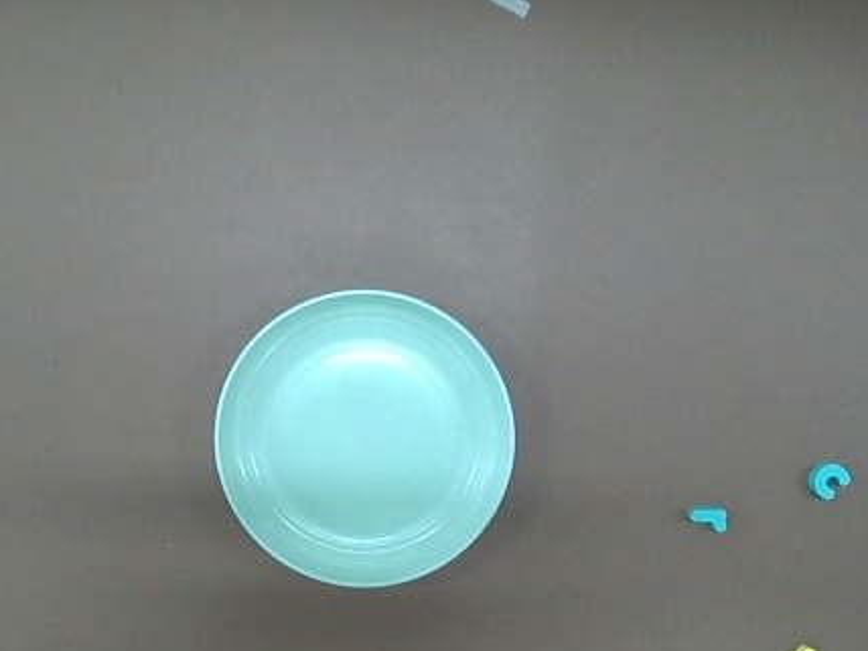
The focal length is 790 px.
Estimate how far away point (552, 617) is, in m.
0.557
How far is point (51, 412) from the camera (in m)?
0.544
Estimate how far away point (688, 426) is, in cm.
54.2
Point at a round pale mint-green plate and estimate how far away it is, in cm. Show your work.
Location: (364, 435)
Edges: (215, 439), (514, 439)
Size in pixels = 514 - 215 = 299 px
Real size ≈ 19.7 cm
Distance = focal length * real size / size in pixels = 790 * 19.7 / 299 = 52.1 cm
